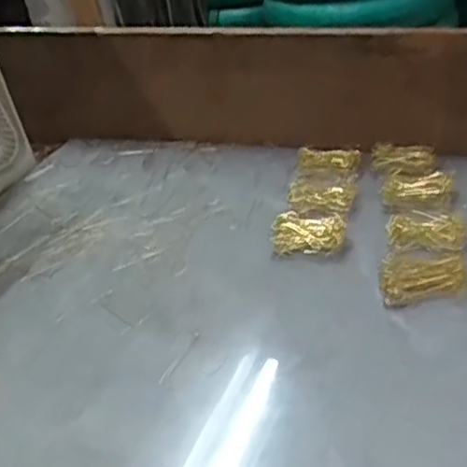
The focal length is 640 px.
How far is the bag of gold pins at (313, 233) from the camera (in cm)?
61.1
